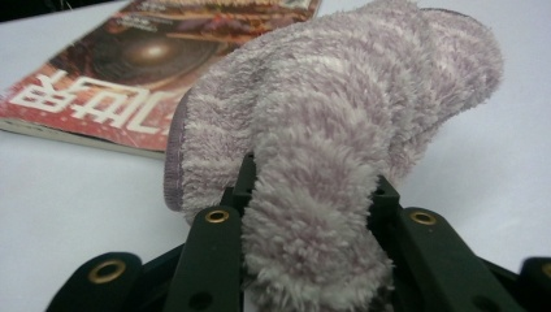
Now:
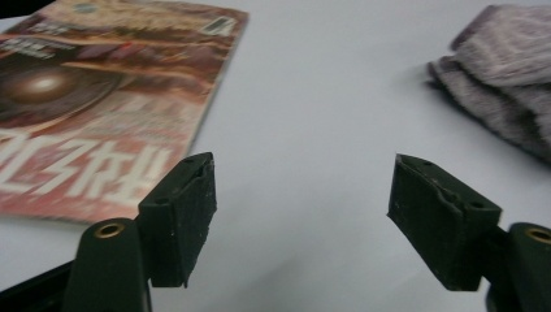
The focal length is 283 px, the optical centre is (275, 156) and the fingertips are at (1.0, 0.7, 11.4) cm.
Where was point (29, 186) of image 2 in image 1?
[156, 129]
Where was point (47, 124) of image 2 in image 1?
[162, 82]
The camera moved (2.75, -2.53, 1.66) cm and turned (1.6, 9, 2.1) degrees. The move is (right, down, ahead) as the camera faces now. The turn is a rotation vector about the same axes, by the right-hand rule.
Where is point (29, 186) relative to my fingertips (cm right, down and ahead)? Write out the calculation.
Same point in image 1: (156, 129)
Lens distortion: small
Corrected for the turn = (156, 129) rotated by (-1.6, -9, -2.1) degrees = (99, 141)
Parallax in x = 99 − 29 = 70 px
Pixels from centre = 99 − 275 = -176 px
Depth = (focal length × move right − pixels from centre × move ahead) / parallax = (283 × 2.75 − (-176) × 1.66) / 70 = (778.25 − (-292.16)) / 70 = 1070.41 / 70 = 15.3 cm
Right of the camera ≈ -13.5 cm
Down from the camera ≈ 1.6 cm
From the fingertips = (right, down, depth) − fingertips = (-13.5, 1.6, 15.3) − (1.0, 0.7, 11.4) = (-14.5, 0.9, 3.9) cm
Between the fingers? no
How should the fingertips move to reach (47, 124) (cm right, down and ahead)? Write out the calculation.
Same point in image 1: (162, 82)
Lens distortion: small
Corrected for the turn = (162, 82) rotated by (-1.6, -9, -2.1) degrees = (105, 90)
Parallax in x = 105 − 47 = 58 px
Pixels from centre = 105 − 275 = -170 px
Depth = (focal length × move right − pixels from centre × move ahead) / parallax = (283 × 2.75 − (-170) × 1.66) / 58 = (778.25 − (-282.2)) / 58 = 1060.45 / 58 = 18.3 cm
Right of the camera ≈ -14.9 cm
Down from the camera ≈ -2.1 cm
From the fingertips = (right, down, depth) − fingertips = (-14.9, -2.1, 18.3) − (1.0, 0.7, 11.4) = (-15.9, -2.8, 6.9) cm
Between the fingers? no
